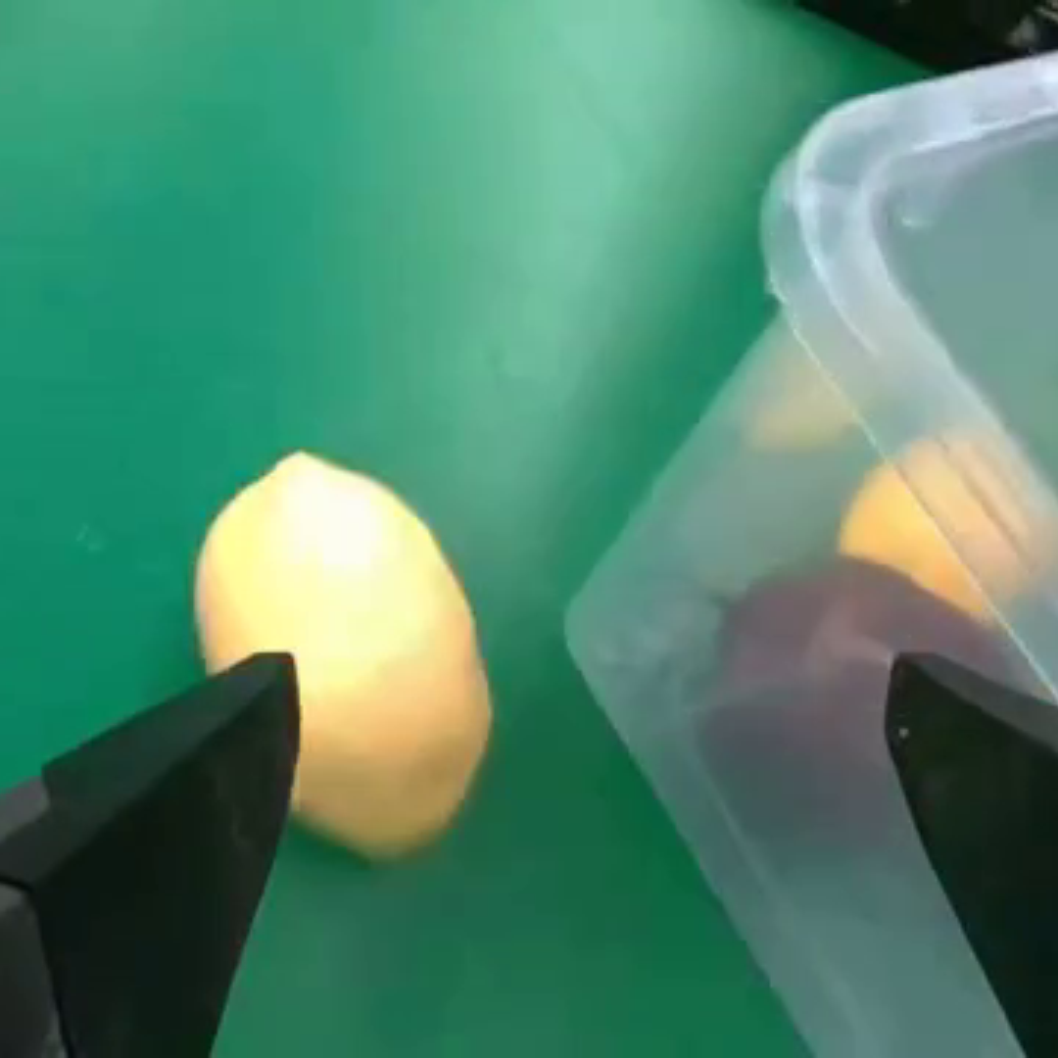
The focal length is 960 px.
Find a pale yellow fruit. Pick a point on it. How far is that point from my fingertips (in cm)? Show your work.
Where the fingertips would meet: at (605, 703), depth ≈ 11.0 cm
Pale yellow fruit: at (324, 574), depth ≈ 18.5 cm
Ahead = object depth - fingertip depth = 18.5 - 11.0 = 7.5 cm
Right of the fingertips ≈ -4.7 cm
Down from the fingertips ≈ -1.2 cm
Total distance = √(ahead² + right² + down²) = √(7.5² + (-4.7)² + (-1.2)²) = 8.9 cm
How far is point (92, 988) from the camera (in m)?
0.065
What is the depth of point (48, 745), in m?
0.205
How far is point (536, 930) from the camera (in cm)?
22.0
